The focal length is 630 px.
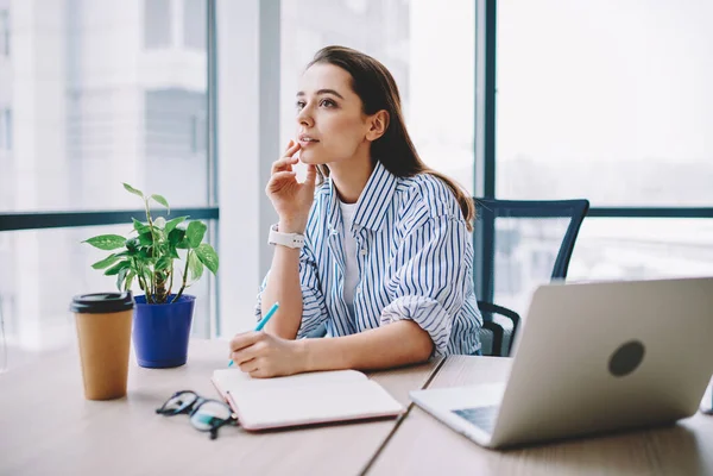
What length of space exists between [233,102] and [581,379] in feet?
7.17

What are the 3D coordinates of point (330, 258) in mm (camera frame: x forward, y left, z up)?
(1601, 65, -53)

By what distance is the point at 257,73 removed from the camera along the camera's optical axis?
2.59m

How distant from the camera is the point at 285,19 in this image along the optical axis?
2789 mm

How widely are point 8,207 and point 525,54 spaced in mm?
2222

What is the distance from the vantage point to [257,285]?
266 cm

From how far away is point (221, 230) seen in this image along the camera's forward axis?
2.75 m

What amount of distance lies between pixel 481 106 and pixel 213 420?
2.36 metres

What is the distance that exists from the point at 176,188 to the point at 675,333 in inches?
87.4

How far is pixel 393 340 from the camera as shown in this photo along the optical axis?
3.79 feet

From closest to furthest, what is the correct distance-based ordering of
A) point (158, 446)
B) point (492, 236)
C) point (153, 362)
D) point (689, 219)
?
point (158, 446)
point (153, 362)
point (492, 236)
point (689, 219)

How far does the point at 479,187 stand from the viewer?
2.93 metres

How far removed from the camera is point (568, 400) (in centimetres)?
77

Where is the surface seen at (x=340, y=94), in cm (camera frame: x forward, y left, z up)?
(155, 4, 35)

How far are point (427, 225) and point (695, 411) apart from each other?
0.67m

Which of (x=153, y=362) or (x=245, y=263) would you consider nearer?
(x=153, y=362)

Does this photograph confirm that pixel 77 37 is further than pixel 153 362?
Yes

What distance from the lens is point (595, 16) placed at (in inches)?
109

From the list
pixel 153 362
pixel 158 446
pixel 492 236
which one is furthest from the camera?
pixel 492 236

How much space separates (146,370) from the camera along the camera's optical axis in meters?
1.14

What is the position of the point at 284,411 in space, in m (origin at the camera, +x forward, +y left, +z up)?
(0.87, 0.10, -0.24)

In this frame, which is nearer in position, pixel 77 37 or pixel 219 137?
pixel 77 37

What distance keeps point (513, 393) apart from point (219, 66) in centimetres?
232
